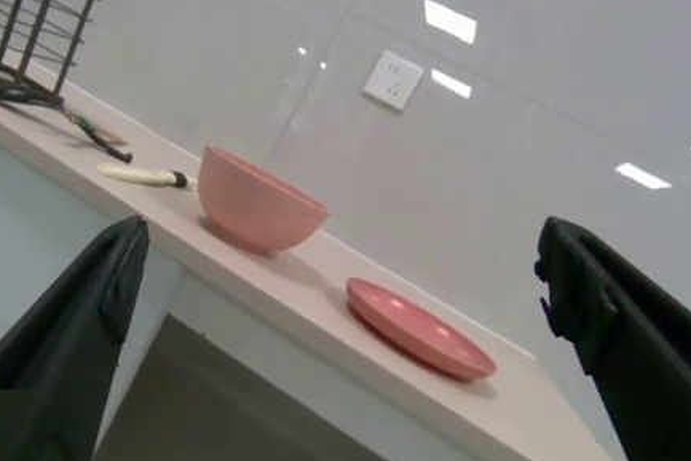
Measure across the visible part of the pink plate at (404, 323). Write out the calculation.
Real span: about 14.7 cm
Edges: (347, 288), (488, 376)
Apparent span = sqrt((488 - 347)^2 + (376 - 288)^2) = 166 px
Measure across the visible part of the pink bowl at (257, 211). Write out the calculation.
Real span: about 12.2 cm
Edges: (198, 178), (305, 238)
Apparent span = sqrt((305 - 198)^2 + (238 - 178)^2) = 123 px
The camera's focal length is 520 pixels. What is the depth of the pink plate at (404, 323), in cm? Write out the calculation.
Distance from the camera = focal length * real span / apparent span = 520 * 14.7 / 166 = 46.0 cm
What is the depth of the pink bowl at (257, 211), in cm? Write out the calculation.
Distance from the camera = focal length * real span / apparent span = 520 * 12.2 / 123 = 51.6 cm
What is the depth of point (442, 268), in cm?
95.1
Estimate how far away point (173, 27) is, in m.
1.092
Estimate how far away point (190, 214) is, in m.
0.530
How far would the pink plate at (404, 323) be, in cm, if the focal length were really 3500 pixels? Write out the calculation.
Distance from the camera = focal length * real span / apparent span = 3500 * 14.7 / 166 = 309.9 cm
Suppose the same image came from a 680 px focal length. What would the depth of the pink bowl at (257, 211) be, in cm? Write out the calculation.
Distance from the camera = focal length * real span / apparent span = 680 * 12.2 / 123 = 67.4 cm
